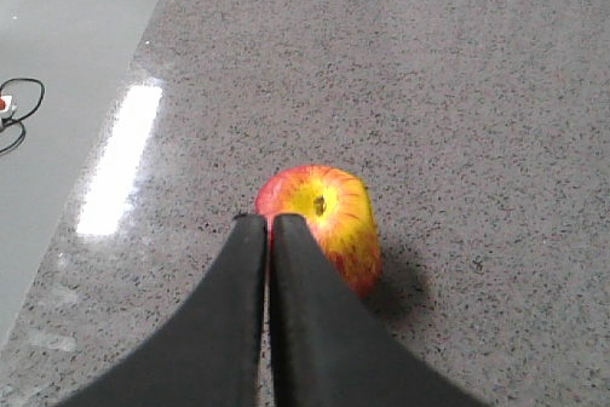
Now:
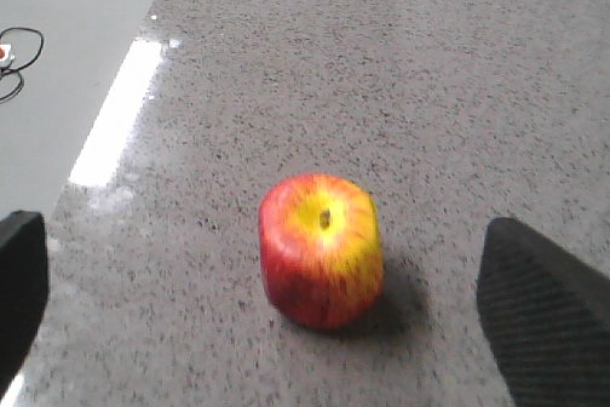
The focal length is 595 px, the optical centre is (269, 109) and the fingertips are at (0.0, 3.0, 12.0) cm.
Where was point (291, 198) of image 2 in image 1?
[285, 188]
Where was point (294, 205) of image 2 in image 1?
[289, 194]
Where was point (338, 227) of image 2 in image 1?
[332, 210]
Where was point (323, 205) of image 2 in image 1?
[317, 192]
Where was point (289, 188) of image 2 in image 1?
[283, 179]
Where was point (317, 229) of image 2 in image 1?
[312, 215]
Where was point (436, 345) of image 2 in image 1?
[438, 324]
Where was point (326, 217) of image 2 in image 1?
[320, 203]
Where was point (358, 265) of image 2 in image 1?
[354, 244]
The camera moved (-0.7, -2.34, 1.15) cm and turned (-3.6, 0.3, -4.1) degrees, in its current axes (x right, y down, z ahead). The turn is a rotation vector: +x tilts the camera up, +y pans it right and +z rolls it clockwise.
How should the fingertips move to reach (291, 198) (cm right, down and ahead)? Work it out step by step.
Match in image 1: (285, 188)
Lens distortion: small
Without the rotation = (285, 188) rotated by (3.6, -0.3, 4.1) degrees = (277, 151)
Shift in y = 151 - 198 = -47 px
Pixels from centre = 151 - 109 = 42 px
Depth = (focal length * move down - pixels from centre * move ahead) / shift = (595 * (-2.34) - 42 * 1.15) / (-47) = (-1392.3 - 48.3) / (-47) = -1440.6 / (-47) = 30.7 cm
Right of the camera = (x - centre x) * depth / focal length = (291 - 269) * 30.7 / 595 = 1.1 cm
Down from the camera = (y - centre y) * depth / focal length = (198 - 109) * 30.7 / 595 = 4.6 cm
From the fingertips = (right, down, depth) - fingertips = (1.1, 4.6, 30.7) - (0.0, 3.0, 12.0) = (1.1, 1.6, 18.7) cm
Between the fingers? no
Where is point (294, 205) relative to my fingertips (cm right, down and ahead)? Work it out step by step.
Match in image 1: (289, 194)
Lens distortion: small
Without the rotation = (289, 194) rotated by (3.6, -0.3, 4.1) degrees = (281, 157)
Shift in y = 157 - 205 = -48 px
Pixels from centre = 157 - 109 = 48 px
Depth = (focal length * move down - pixels from centre * move ahead) / shift = (595 * (-2.34) - 48 * 1.15) / (-48) = (-1392.3 - 55.2) / (-48) = -1447.5 / (-48) = 30.2 cm
Right of the camera = (x - centre x) * depth / focal length = (294 - 269) * 30.2 / 595 = 1.3 cm
Down from the camera = (y - centre y) * depth / focal length = (205 - 109) * 30.2 / 595 = 4.9 cm
From the fingertips = (right, down, depth) - fingertips = (1.3, 4.9, 30.2) - (0.0, 3.0, 12.0) = (1.3, 1.9, 18.2) cm
Between the fingers? no
